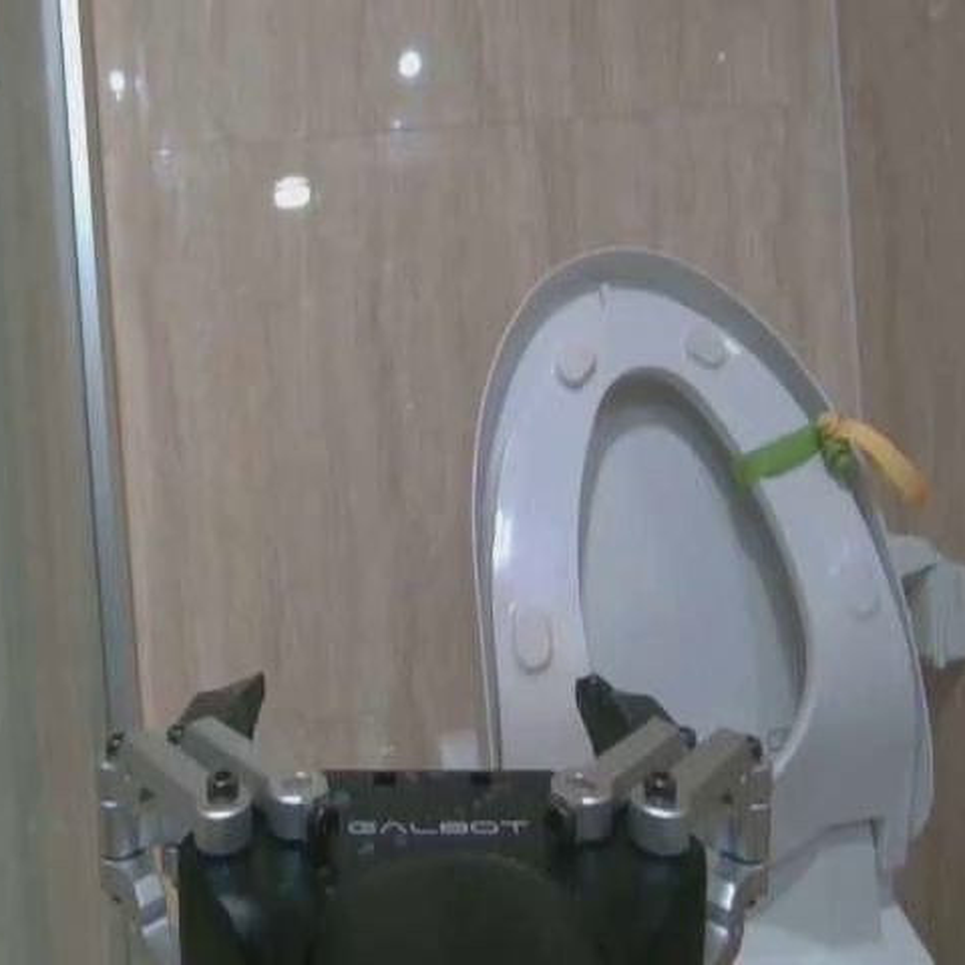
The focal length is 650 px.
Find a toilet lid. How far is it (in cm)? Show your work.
Position in the image: (718, 598)
Edge pixels: (477, 577), (886, 547)
Apparent span = √((886 - 477)² + (577 - 547)²) = 410 px
Real span ≈ 37.9 cm
Depth = focal length · real span / apparent span = 650 · 37.9 / 410 = 60.1 cm
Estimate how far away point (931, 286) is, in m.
0.86
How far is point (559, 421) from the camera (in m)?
0.64
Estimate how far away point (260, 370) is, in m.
0.89
